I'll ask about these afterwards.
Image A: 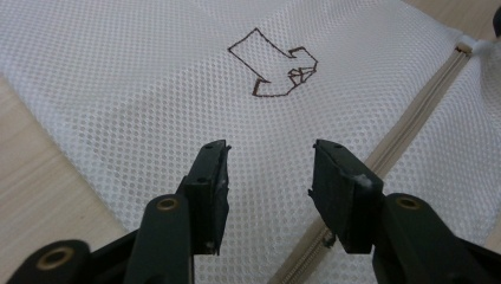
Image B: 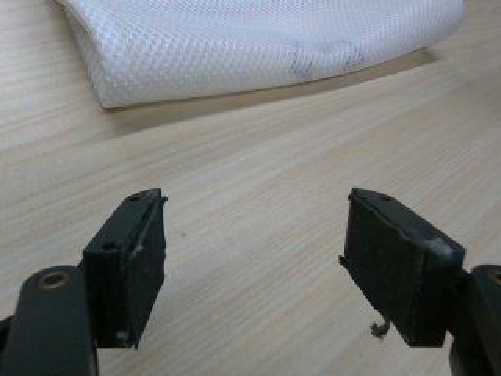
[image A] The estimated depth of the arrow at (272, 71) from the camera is 19 cm.
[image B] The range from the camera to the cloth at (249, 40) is 20 cm.
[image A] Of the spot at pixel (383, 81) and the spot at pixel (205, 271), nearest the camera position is the spot at pixel (205, 271).
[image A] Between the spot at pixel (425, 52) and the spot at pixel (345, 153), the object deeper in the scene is the spot at pixel (425, 52).
